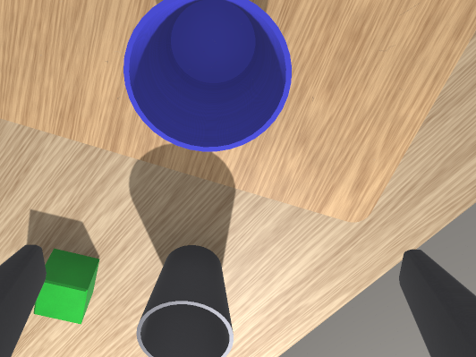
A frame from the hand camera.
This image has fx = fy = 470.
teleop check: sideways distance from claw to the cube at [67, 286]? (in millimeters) It comes to 122 mm left.
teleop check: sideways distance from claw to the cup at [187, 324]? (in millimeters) It comes to 28 mm left.
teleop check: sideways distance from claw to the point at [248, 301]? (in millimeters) It comes to 24 mm right.
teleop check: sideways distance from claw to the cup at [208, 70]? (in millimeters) It comes to 11 mm left.
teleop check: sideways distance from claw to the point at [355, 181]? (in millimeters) It comes to 103 mm right.
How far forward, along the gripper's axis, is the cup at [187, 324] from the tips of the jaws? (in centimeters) 19.6 cm or so.
